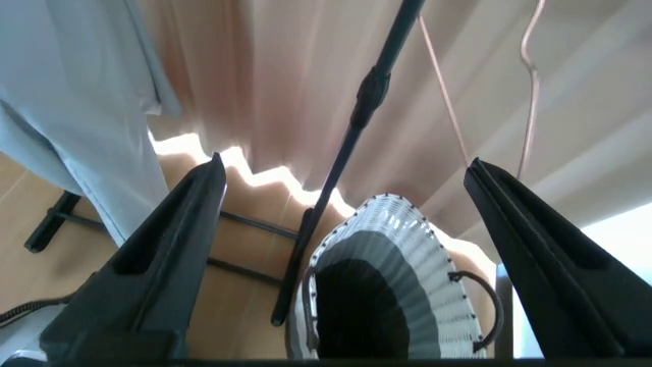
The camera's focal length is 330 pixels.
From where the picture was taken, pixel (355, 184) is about 109 cm away.
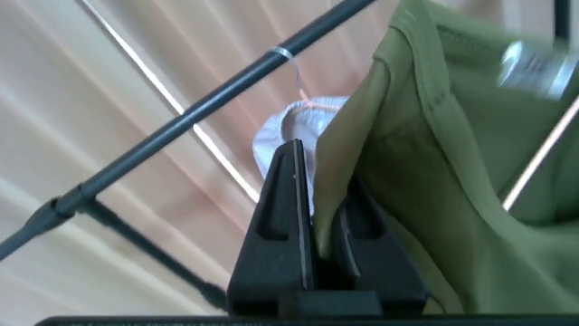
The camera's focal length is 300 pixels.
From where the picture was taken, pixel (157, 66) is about 53 cm away.
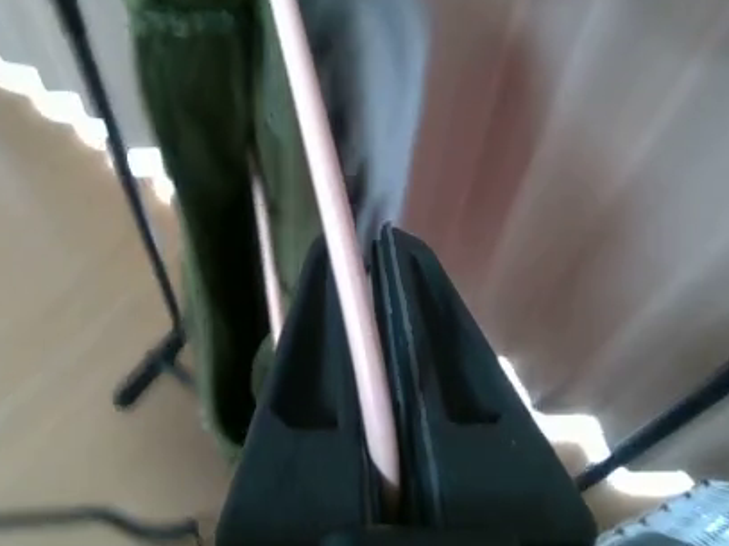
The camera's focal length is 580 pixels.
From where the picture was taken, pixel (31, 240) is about 130 cm away.
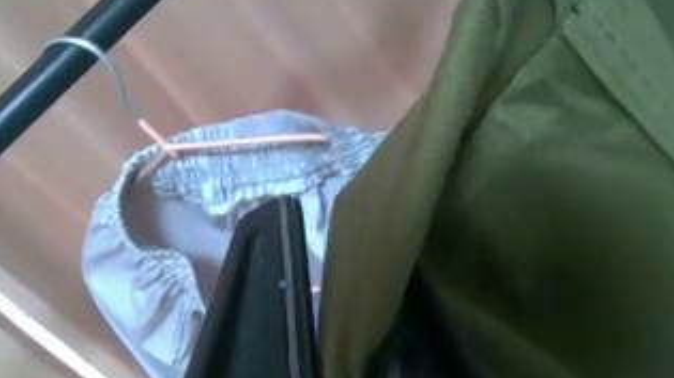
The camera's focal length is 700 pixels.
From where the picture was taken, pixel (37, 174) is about 58 cm away.
